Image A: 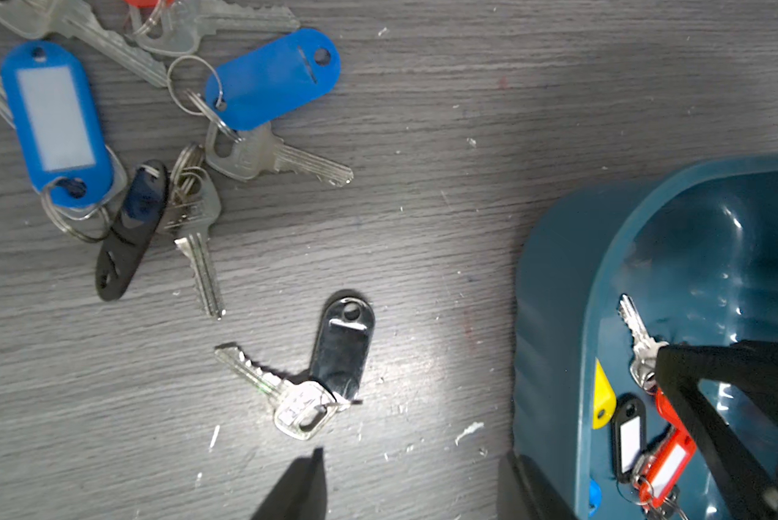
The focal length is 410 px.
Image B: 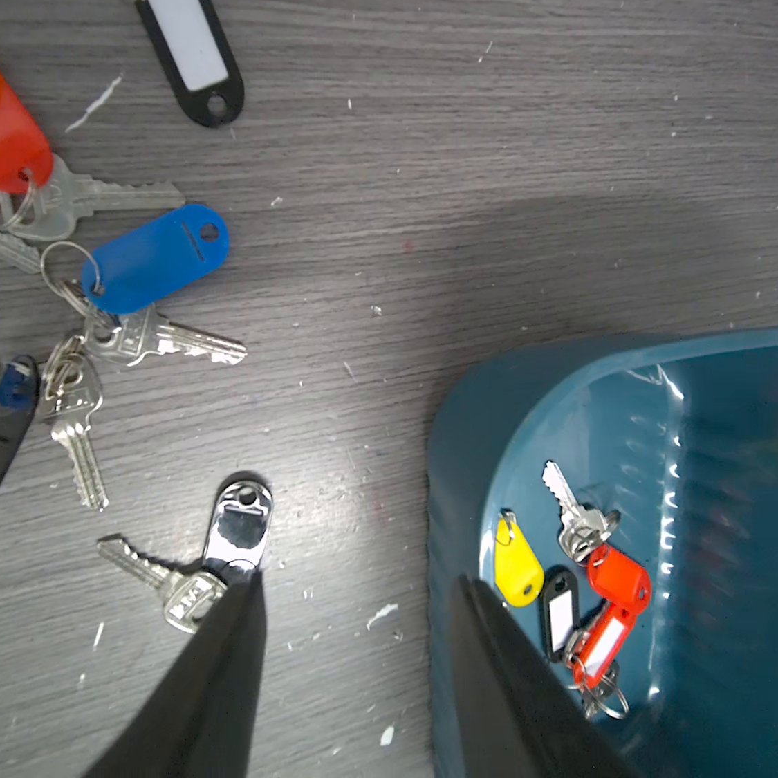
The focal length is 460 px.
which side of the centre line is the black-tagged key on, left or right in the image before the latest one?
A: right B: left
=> B
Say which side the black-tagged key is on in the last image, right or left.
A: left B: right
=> A
